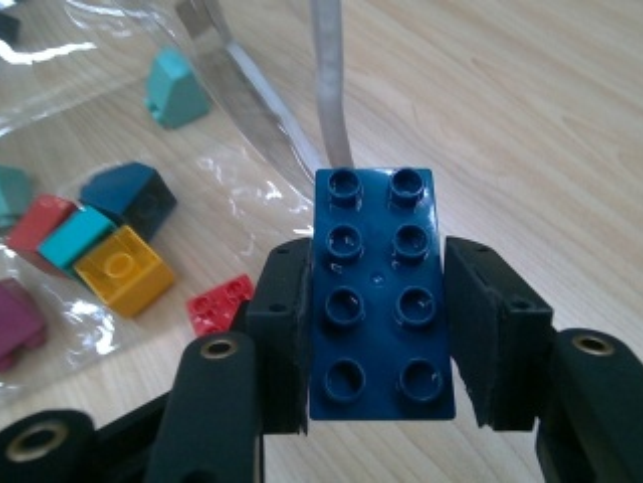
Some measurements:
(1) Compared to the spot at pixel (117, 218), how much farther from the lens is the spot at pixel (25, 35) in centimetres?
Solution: 14.7 cm
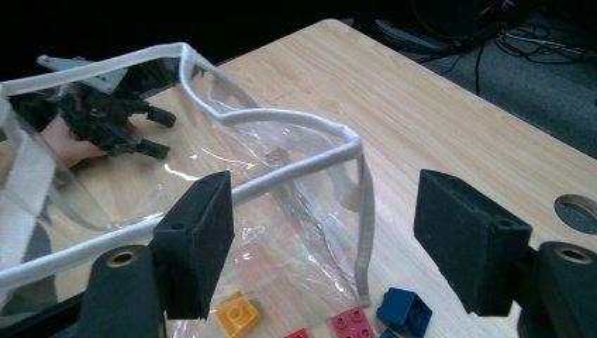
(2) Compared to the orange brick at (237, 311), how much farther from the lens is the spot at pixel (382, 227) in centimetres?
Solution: 6.2 cm
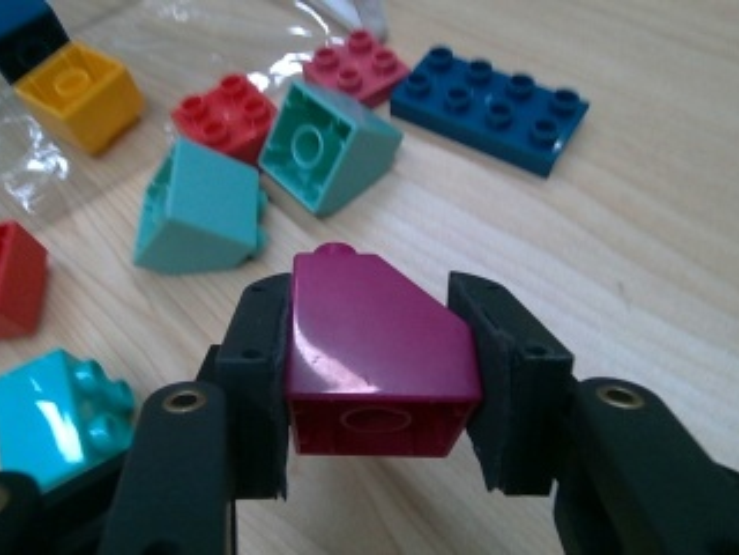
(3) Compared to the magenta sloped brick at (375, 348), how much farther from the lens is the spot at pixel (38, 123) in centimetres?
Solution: 11.4 cm
